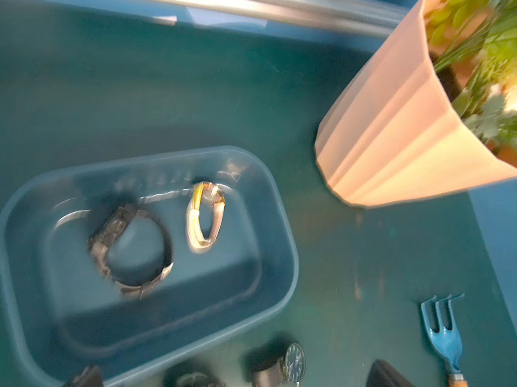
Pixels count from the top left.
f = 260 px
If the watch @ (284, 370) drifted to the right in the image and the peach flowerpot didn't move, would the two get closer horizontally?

Yes

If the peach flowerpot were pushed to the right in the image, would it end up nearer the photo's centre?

No

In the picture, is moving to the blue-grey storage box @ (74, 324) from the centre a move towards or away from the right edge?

Away from

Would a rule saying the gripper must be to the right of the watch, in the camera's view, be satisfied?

No

